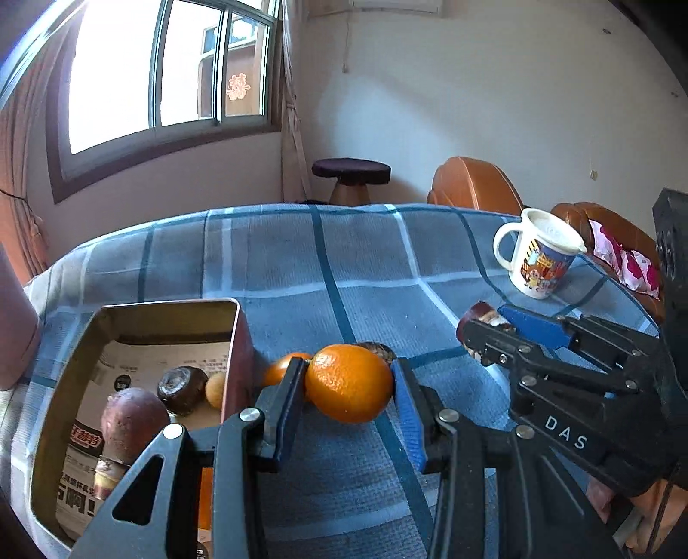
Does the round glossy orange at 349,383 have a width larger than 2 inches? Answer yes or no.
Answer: no
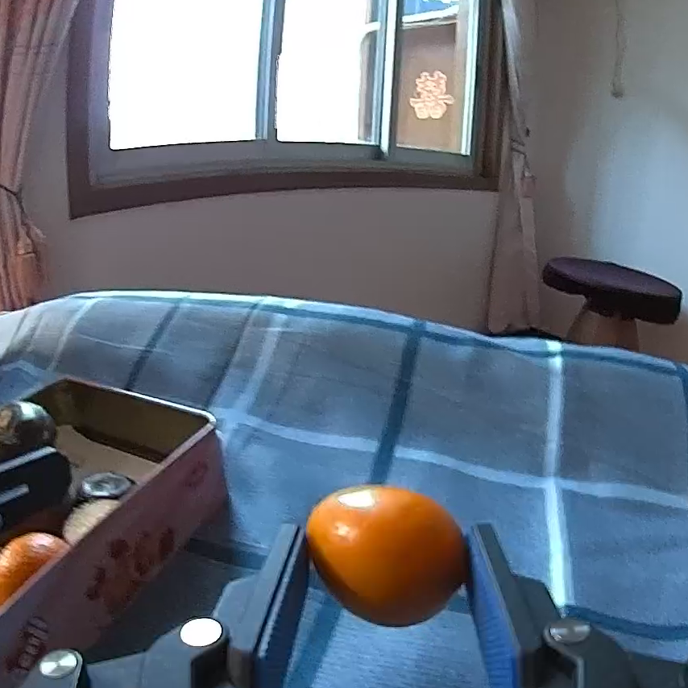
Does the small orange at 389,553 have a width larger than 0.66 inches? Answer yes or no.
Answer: yes
